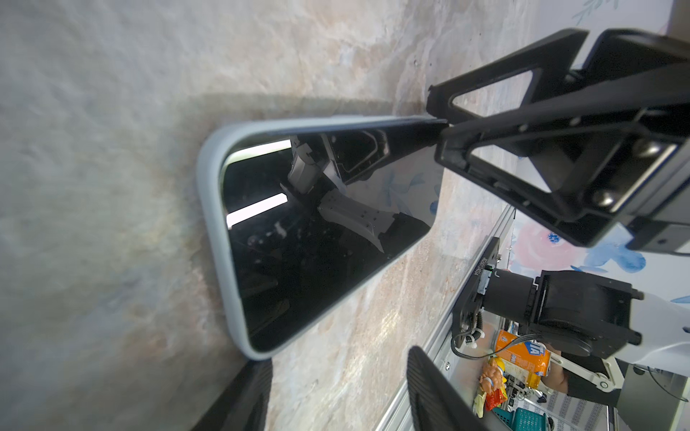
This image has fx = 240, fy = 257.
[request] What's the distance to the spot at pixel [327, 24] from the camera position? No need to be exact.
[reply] 9 cm
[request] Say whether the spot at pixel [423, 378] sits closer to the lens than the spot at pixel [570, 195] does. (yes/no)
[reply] Yes
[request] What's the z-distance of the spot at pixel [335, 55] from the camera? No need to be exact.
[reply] 10 cm
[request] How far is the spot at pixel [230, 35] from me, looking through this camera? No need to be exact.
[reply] 7 cm
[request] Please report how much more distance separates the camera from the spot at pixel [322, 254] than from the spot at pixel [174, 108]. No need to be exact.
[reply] 4 cm
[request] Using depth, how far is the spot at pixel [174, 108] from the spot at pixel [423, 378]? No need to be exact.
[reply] 10 cm
